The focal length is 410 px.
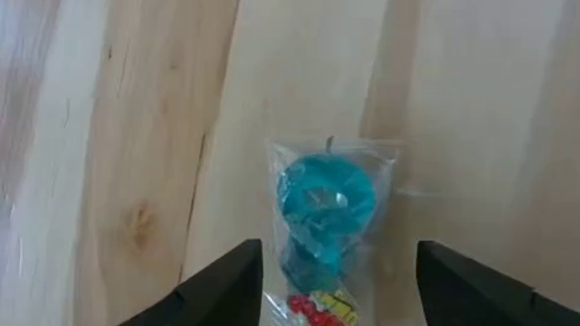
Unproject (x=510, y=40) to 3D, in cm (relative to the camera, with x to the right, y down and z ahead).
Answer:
(6.0, -3.3, 11.0)

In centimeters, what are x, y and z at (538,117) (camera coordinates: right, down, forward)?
(6.8, -1.2, 10.9)

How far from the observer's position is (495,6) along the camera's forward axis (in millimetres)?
110

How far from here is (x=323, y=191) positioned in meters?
0.11

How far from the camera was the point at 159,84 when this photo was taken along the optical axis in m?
0.13

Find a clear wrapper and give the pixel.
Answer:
[323,248]

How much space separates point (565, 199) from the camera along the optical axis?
108mm

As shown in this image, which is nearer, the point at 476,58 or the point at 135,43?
the point at 476,58

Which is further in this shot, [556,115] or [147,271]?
[147,271]

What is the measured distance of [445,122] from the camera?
0.11m

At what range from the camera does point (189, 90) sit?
0.13 metres

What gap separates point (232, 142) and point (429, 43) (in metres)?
0.06

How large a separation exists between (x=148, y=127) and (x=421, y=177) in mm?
86

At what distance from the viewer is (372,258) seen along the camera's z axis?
4.69 inches

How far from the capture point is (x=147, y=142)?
0.434 ft

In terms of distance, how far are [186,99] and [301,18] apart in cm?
4.3

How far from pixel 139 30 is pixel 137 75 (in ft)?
0.05

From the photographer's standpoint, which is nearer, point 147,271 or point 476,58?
point 476,58
